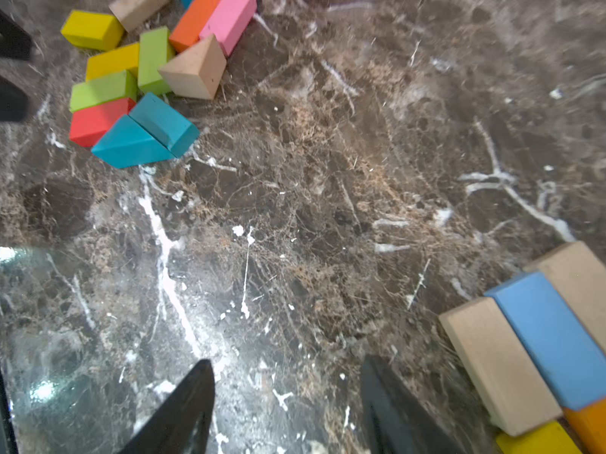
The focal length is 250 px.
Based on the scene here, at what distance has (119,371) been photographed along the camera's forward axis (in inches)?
7.16

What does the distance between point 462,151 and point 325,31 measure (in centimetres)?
15.7

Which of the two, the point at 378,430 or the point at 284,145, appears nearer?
the point at 378,430

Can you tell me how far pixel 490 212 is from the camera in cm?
18.1

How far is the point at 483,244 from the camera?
17.6 centimetres

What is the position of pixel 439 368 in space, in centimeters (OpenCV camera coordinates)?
(8.3, 8.1, 16.2)

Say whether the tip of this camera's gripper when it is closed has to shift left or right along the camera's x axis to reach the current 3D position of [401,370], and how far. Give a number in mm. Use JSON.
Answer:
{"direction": "right", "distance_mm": 66}

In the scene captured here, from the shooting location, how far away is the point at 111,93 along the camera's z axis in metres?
0.23

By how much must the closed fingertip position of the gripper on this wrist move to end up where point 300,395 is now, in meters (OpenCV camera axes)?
(0.003, 0.052, 0.070)

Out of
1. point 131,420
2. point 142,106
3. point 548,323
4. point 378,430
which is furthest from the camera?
point 142,106

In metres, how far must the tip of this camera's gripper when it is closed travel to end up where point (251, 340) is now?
0.09

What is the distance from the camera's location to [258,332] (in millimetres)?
178

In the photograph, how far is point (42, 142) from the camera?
0.805 ft

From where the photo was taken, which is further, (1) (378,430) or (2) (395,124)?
(2) (395,124)

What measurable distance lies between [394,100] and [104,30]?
0.982 ft

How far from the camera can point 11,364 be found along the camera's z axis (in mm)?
192

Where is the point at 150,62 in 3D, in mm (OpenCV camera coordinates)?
(-145, -146, 232)

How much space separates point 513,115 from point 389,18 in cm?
12.8

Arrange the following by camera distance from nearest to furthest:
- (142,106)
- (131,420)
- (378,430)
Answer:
(378,430) < (131,420) < (142,106)

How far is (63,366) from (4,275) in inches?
4.12

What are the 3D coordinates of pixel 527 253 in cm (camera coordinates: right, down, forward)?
(14.4, 1.6, 17.3)

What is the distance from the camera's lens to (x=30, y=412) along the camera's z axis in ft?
0.60

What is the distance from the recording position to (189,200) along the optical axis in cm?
20.9

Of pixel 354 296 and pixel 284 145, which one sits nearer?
pixel 354 296

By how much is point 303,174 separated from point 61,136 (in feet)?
0.83

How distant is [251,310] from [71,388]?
14.9 centimetres

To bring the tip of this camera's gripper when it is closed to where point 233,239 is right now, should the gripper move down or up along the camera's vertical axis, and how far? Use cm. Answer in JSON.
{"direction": "up", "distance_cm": 4.1}
